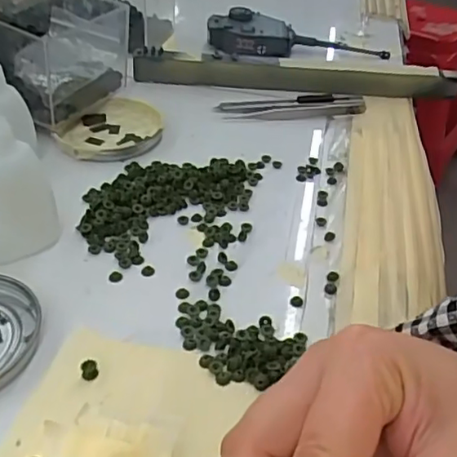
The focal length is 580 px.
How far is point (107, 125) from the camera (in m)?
0.436
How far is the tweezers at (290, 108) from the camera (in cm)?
50.4
